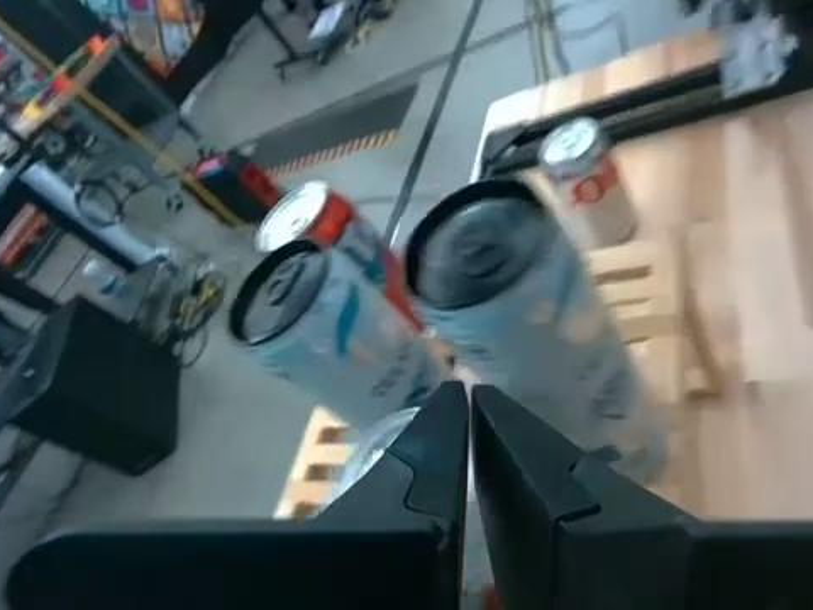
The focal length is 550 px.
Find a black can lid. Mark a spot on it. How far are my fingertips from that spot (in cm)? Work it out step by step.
Where the fingertips would meet: at (469, 406), depth: about 11.0 cm
Black can lid: at (280, 290), depth: about 22.4 cm
Forward = object depth - fingertip depth = 22.4 - 11.0 = 11.4 cm
Right of the fingertips: about -6.6 cm
Down from the fingertips: about -2.7 cm
Total distance = sqrt(forward^2 + right^2 + down^2) = sqrt(11.4^2 + (-6.6)^2 + (-2.7)^2) = 13.4 cm
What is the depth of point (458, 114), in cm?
259.2
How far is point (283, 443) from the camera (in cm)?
193.1
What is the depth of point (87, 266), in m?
3.363
